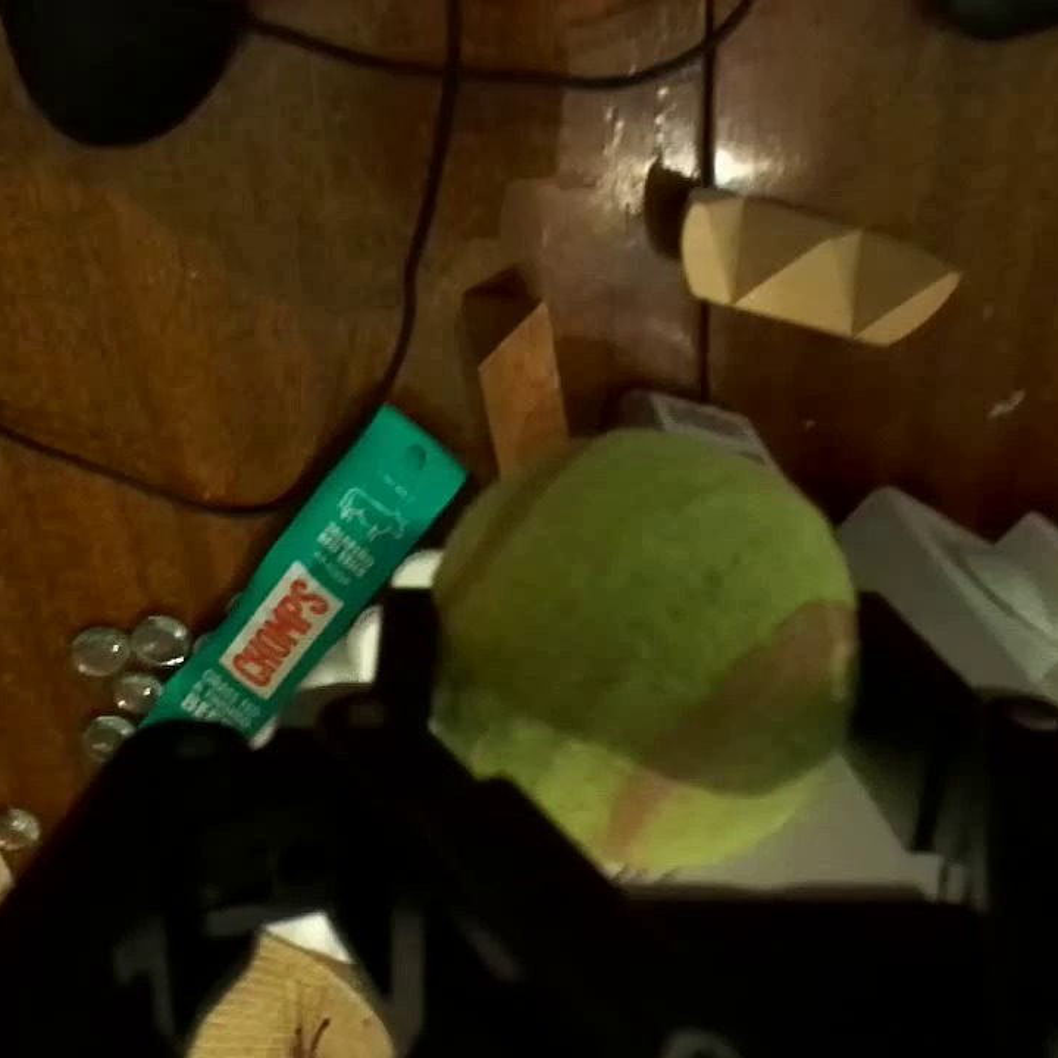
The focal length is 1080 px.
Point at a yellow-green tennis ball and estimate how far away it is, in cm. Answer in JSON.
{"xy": [638, 616], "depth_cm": 13.6}
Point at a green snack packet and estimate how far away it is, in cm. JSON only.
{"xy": [309, 588], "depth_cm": 32.7}
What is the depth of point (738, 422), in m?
0.311
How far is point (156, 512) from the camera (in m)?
0.336
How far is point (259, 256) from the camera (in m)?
0.296
